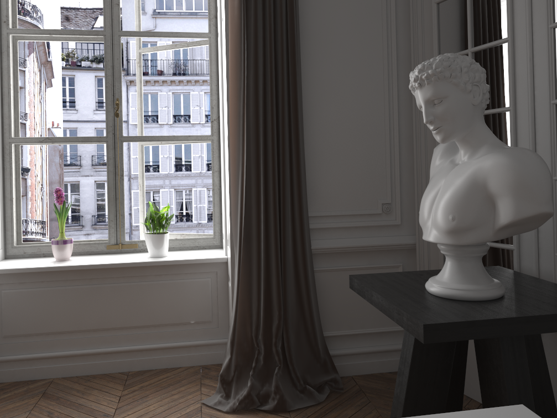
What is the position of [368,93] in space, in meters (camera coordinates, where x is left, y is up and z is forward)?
(-0.55, 0.70, 2.94)

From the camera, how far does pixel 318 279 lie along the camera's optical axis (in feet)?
9.73

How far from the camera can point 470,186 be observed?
5.64ft

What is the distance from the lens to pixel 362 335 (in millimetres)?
3042

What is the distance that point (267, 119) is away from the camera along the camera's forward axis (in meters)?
2.76

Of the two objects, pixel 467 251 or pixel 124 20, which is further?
pixel 124 20

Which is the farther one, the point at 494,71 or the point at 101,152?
the point at 101,152

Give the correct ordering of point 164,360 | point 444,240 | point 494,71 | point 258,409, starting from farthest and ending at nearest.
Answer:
point 164,360 > point 258,409 > point 494,71 > point 444,240

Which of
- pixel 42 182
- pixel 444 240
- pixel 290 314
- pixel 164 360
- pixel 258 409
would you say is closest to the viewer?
pixel 444 240

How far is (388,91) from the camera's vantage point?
9.69ft

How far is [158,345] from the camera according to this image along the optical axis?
125 inches

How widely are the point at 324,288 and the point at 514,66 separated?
5.21ft

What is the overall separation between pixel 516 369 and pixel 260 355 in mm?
1397

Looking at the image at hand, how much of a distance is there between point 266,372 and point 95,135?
4357 millimetres

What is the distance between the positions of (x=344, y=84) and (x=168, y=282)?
1.67 meters

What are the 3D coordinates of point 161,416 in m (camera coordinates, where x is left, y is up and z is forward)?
(0.59, -1.05, 2.59)

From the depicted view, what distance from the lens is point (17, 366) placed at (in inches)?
120

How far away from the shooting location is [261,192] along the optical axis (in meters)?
2.73

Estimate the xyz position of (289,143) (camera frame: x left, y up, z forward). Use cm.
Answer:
(-6, 38, 280)

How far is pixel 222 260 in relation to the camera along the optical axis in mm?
3166

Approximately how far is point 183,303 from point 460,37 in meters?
2.29

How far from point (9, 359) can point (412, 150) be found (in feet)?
9.07

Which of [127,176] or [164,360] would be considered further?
[127,176]
